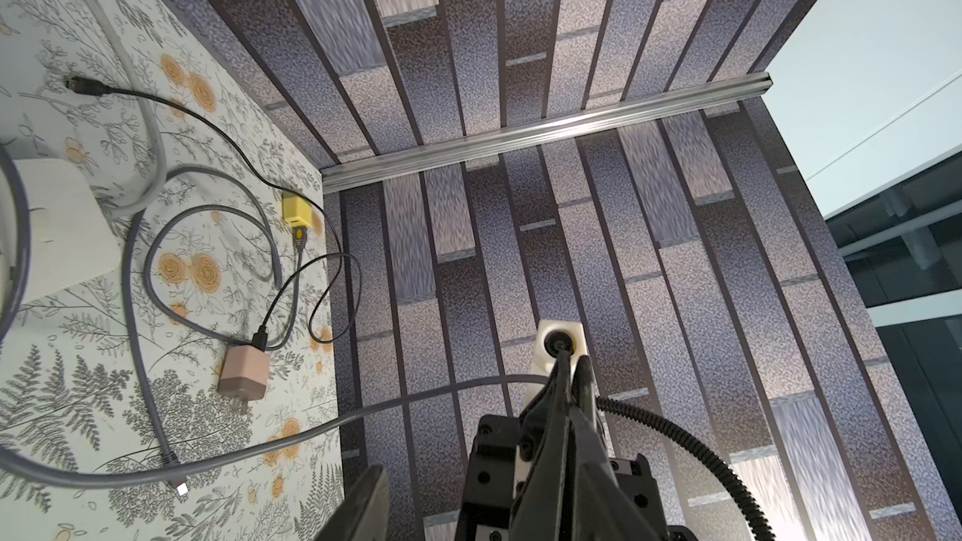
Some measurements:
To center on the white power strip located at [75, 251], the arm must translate left.
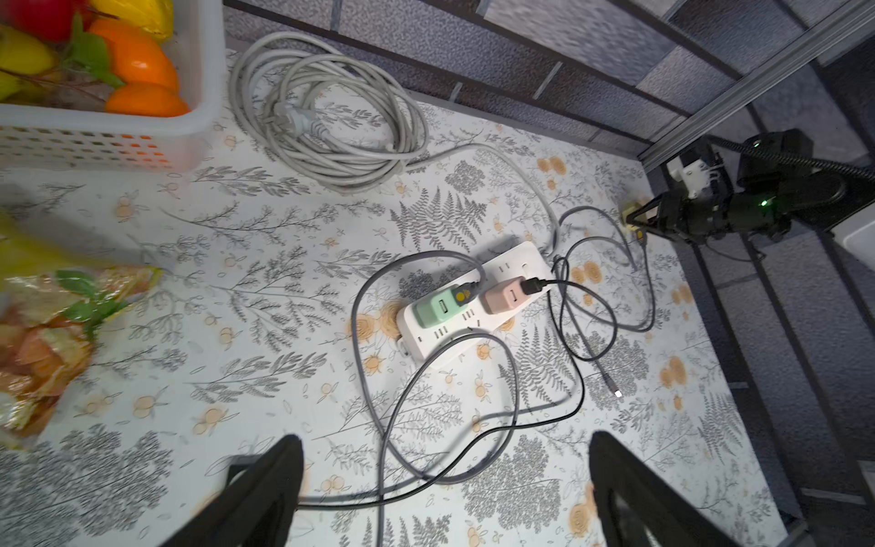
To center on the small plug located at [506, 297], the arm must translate right.
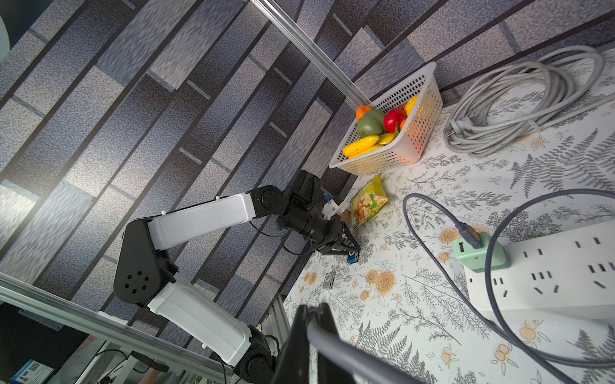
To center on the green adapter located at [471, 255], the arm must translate right.
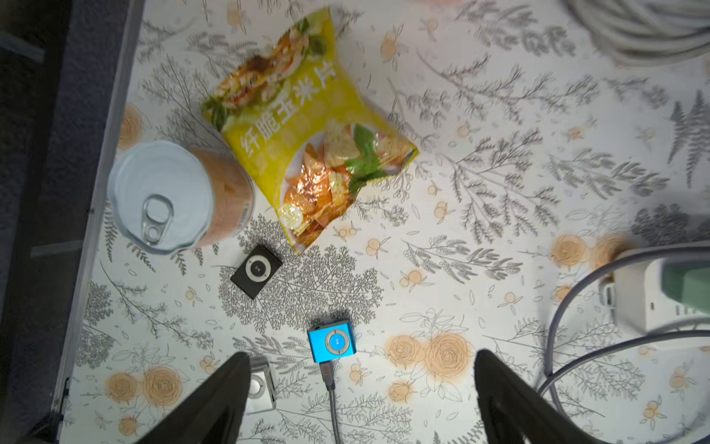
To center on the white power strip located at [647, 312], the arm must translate right.
